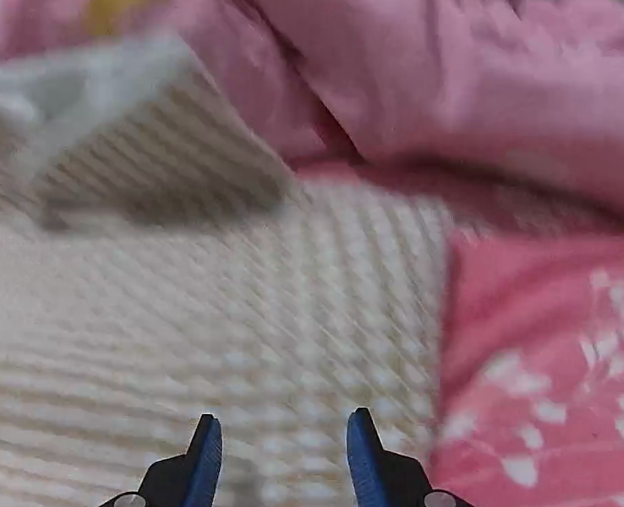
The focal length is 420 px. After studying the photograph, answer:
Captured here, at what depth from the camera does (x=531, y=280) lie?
20.3 centimetres

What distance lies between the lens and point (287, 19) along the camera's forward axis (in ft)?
0.811

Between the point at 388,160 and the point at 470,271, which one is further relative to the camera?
the point at 388,160

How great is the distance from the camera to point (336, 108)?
267 millimetres

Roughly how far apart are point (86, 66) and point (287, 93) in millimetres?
130

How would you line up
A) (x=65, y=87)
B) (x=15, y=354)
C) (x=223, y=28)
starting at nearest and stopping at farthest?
(x=15, y=354)
(x=65, y=87)
(x=223, y=28)

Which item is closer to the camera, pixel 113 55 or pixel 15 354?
pixel 15 354

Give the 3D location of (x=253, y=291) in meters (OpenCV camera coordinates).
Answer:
(-0.028, 0.018, 0.202)

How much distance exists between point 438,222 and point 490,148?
0.062m

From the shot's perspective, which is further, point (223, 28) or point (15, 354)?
point (223, 28)

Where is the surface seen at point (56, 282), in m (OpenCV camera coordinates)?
(-0.142, 0.011, 0.205)

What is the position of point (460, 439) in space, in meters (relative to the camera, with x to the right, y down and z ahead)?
(0.060, 0.071, 0.148)

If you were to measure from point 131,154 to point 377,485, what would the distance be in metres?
0.205

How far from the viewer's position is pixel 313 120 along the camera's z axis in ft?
0.918

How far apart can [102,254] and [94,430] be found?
107 mm

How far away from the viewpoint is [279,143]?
28.7 centimetres

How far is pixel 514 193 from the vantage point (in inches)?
10.19

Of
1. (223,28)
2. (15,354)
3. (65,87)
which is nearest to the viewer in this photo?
(15,354)

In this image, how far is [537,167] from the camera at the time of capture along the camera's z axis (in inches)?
9.67

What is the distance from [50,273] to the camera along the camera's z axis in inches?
8.30

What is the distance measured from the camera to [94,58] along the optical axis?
214 millimetres

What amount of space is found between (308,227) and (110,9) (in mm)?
211

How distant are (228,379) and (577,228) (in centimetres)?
22.6
